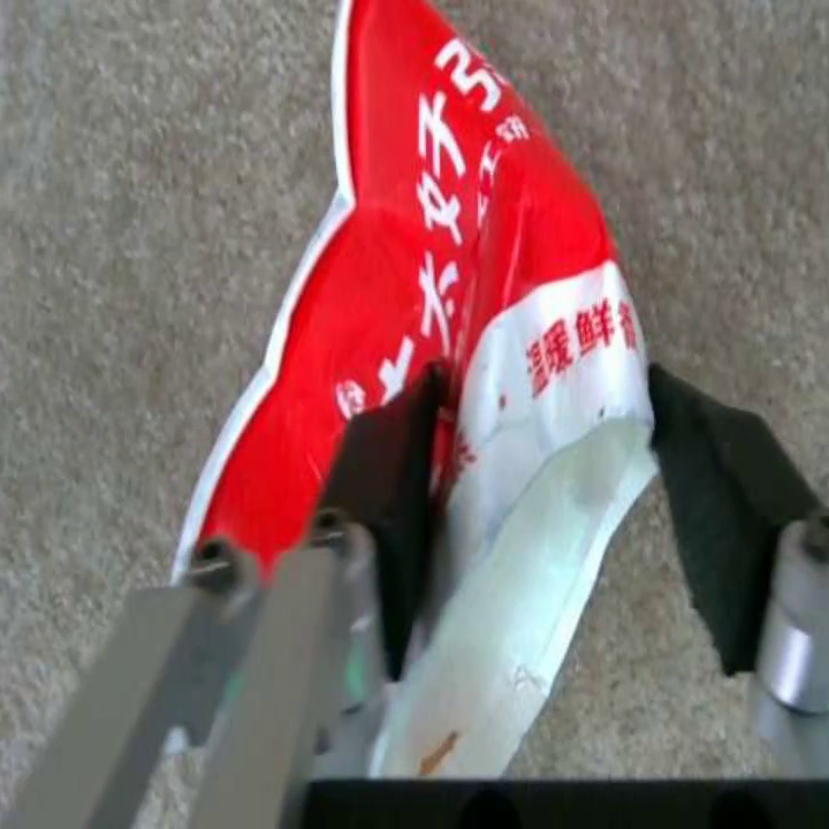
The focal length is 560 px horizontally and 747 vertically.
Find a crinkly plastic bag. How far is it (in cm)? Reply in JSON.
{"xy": [462, 249], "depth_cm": 12.3}
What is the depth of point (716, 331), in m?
0.14
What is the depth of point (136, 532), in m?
0.16
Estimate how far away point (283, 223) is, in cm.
14.8
